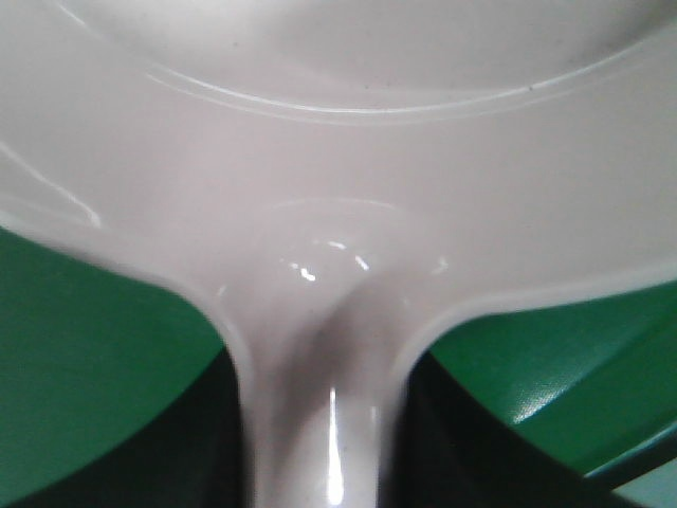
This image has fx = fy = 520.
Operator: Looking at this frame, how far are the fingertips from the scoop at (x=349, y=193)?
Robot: I estimate 3.9 cm.
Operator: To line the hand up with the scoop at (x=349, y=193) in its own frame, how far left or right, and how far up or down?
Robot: Go 0.6 cm to the right and 3.7 cm up.
